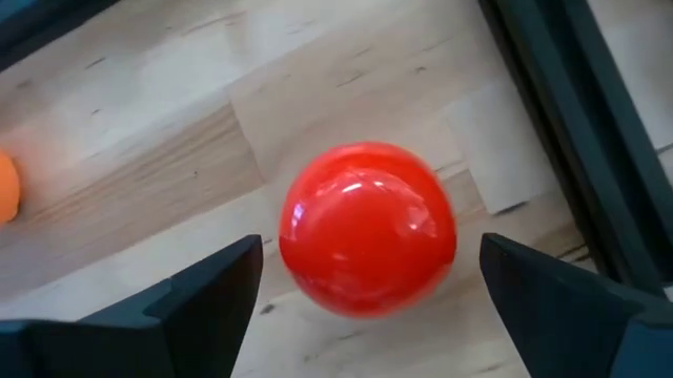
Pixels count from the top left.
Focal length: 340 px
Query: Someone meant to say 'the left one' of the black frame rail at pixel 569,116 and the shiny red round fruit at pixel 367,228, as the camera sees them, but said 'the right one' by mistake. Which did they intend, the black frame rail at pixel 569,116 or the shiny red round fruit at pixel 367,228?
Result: The shiny red round fruit.
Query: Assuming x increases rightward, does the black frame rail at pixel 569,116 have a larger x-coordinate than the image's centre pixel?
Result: Yes.
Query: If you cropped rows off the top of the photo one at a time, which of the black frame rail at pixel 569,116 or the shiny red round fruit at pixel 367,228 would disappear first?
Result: The black frame rail.
